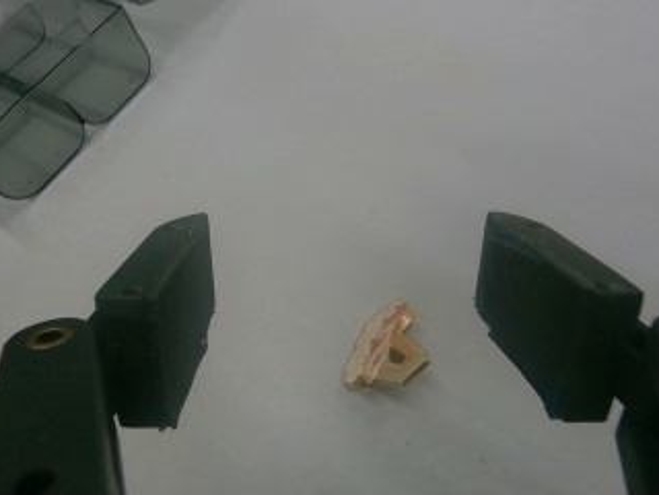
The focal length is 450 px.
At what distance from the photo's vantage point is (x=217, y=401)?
6.91 inches

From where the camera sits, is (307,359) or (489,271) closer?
(489,271)

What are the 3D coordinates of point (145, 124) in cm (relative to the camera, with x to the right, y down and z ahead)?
(-11.0, -7.3, 26.2)

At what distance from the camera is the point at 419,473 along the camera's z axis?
15.2 cm

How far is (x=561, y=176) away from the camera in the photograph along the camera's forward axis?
19.7cm

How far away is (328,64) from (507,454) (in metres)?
0.213

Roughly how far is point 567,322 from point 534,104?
0.174 meters

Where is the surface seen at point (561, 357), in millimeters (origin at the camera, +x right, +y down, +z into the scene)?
(39, 19, 77)

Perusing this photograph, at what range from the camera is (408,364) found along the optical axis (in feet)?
0.520

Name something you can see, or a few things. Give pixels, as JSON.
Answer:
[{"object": "box", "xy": [11, 93]}]

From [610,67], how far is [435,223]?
0.121 metres

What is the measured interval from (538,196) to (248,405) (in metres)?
0.148

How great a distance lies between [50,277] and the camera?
0.719 feet

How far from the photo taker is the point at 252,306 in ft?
0.632

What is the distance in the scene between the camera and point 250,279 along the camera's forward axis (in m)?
0.199

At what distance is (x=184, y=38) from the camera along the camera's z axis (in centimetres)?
29.6

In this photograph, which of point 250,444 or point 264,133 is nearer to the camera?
point 250,444
